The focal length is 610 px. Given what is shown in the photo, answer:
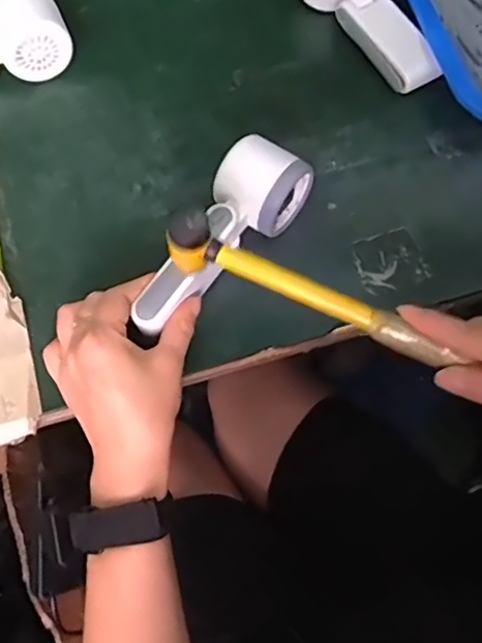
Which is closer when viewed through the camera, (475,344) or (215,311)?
(475,344)

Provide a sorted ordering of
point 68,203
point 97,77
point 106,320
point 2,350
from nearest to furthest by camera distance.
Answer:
point 106,320
point 2,350
point 68,203
point 97,77

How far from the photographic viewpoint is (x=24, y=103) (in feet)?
1.679

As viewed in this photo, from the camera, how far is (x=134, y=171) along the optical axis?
1.597ft

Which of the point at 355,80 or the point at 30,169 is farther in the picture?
the point at 355,80

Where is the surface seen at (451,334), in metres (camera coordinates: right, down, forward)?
(0.115, 0.007, 0.337)

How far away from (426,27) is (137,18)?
259 millimetres

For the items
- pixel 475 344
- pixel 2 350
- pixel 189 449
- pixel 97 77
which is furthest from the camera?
pixel 189 449

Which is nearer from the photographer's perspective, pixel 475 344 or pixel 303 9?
pixel 475 344

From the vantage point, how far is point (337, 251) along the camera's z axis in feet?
1.506

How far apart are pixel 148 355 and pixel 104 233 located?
12.6 cm

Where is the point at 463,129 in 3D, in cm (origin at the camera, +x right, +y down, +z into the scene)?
(18.4, -15.9, 50.5)

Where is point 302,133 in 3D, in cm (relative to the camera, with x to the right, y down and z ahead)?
(5.0, -15.4, 49.8)

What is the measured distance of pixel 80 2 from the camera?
555 mm

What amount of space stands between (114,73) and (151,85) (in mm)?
35

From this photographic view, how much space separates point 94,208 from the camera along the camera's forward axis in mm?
465

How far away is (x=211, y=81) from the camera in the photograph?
528 mm

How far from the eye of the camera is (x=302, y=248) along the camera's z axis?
458 millimetres

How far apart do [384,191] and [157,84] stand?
0.218m

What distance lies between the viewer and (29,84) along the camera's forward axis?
520 millimetres

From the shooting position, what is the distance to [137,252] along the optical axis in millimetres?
441

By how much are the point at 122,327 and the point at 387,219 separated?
0.737 feet

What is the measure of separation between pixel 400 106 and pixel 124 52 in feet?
0.814
